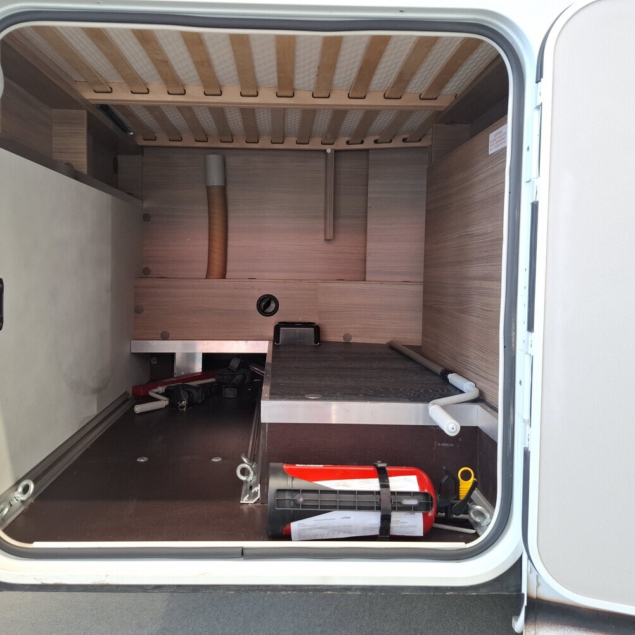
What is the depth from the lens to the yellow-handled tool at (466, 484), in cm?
100.5
